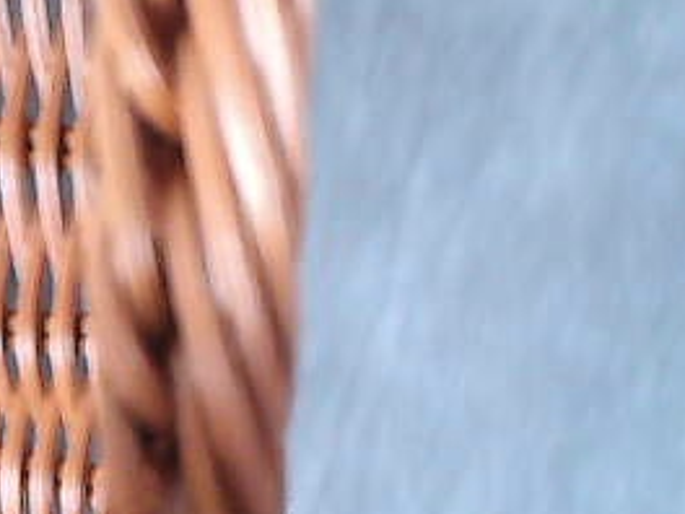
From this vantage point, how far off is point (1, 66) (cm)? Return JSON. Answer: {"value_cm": 16.3}
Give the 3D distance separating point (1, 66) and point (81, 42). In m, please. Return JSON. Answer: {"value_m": 0.015}
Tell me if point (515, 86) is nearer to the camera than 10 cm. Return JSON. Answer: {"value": false}
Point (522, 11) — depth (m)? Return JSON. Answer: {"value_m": 0.202}
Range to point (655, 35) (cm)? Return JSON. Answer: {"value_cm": 19.9}
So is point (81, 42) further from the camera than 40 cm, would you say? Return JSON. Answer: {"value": false}
